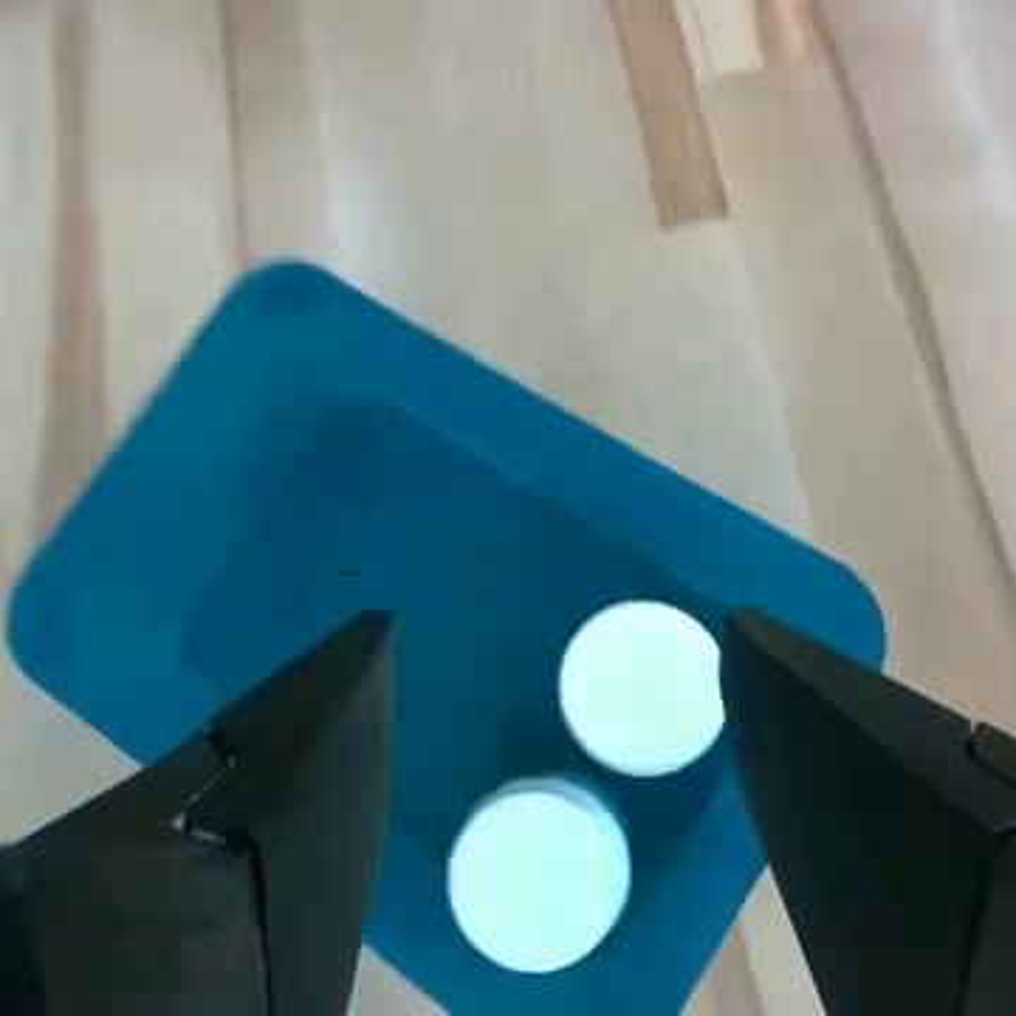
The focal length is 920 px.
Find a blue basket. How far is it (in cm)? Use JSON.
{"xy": [342, 478], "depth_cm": 29.7}
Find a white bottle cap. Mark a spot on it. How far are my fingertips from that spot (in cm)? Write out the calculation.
Where the fingertips would meet: pixel (581, 659), depth ≈ 10.9 cm
White bottle cap: pixel (537, 865), depth ≈ 19.1 cm
Forward = object depth - fingertip depth = 19.1 - 10.9 = 8.2 cm
Right of the fingertips ≈ -0.1 cm
Down from the fingertips ≈ 5.7 cm
Total distance = √(forward² + right² + down²) = √(8.2² + (-0.1)² + 5.7²) = 10.0 cm
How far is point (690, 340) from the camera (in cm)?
29.2
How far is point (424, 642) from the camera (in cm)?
28.0
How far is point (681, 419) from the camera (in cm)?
28.6
